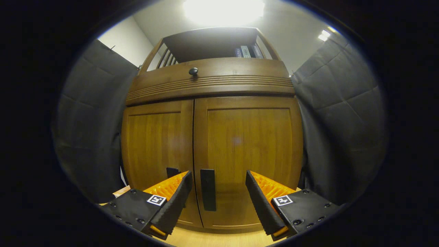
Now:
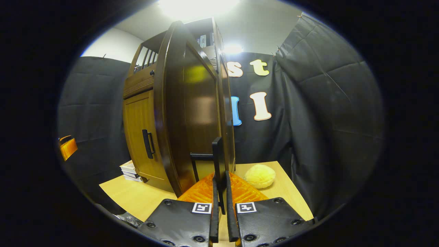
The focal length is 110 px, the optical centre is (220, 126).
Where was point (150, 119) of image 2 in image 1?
[181, 148]
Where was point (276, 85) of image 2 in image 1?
hidden
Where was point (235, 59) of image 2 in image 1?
hidden
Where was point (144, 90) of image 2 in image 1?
[172, 95]
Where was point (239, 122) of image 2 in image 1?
hidden
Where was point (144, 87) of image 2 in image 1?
[174, 90]
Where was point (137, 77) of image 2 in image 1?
[159, 73]
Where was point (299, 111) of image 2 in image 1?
[315, 137]
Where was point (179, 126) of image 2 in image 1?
moved
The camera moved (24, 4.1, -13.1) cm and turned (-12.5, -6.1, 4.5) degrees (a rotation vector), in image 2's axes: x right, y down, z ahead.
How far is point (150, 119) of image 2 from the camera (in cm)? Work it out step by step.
Same point in image 1: (181, 148)
Lens distortion: too large to triangulate
Depth by eye: about 40.6 cm
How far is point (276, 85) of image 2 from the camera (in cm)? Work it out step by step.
Same point in image 1: hidden, so can't triangulate
Depth by eye: about 94.3 cm
